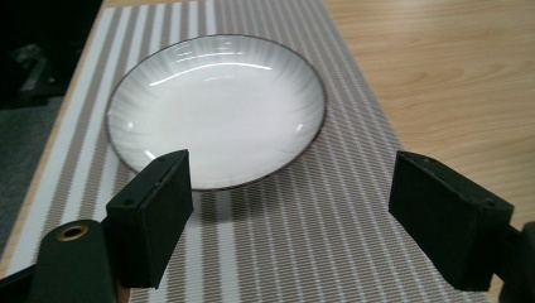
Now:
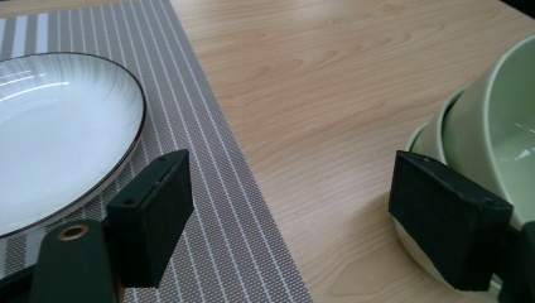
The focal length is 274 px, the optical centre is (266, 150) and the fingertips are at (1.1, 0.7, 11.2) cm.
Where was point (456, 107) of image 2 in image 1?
out of view
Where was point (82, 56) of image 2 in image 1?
[260, 40]
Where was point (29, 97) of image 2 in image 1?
[209, 71]
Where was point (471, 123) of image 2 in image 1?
out of view
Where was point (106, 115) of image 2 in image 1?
[275, 97]
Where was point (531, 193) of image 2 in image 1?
out of view
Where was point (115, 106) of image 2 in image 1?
[283, 90]
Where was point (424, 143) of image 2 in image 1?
out of view
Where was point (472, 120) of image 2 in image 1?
out of view
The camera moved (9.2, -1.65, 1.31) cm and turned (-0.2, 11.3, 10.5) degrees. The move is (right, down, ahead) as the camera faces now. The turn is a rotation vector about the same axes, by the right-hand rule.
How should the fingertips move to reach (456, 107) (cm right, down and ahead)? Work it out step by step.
Same point in image 1: out of view, so can't triangulate
Depth ≈ 13.0 cm
Right of the camera = (x - centre x) × depth / focal length = (456 - 266) × 13.0 / 274 = 9.0 cm
Down from the camera = (y - centre y) × depth / focal length = (107 - 150) × 13.0 / 274 = -2.0 cm
From the fingertips = (right, down, depth) - fingertips = (9.0, -2.0, 13.0) - (1.1, 0.7, 11.2) = (7.9, -2.7, 1.8) cm
Would closing now pinch that exact spot? no
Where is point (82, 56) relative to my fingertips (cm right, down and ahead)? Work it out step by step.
Same point in image 1: (260, 40)
Lens distortion: small
Without the rotation = (260, 40) rotated by (0.2, -11.3, -10.5) degrees = (184, 43)
Shift in x = 184 - 82 = 102 px
Pixels from centre = 184 - 266 = -82 px
Depth = (focal length × move right - pixels from centre × move ahead) / shift = (274 × 9.2 - (-82) × 1.31) / 102 = (2520.8 - (-107.42)) / 102 = 2628.22 / 102 = 25.8 cm
Right of the camera ≈ -17.5 cm
Down from the camera ≈ -9.0 cm
From the fingertips = (right, down, depth) - fingertips = (-17.5, -9.0, 25.8) - (1.1, 0.7, 11.2) = (-18.6, -9.7, 14.6) cm
Would closing now pinch that exact spot? no
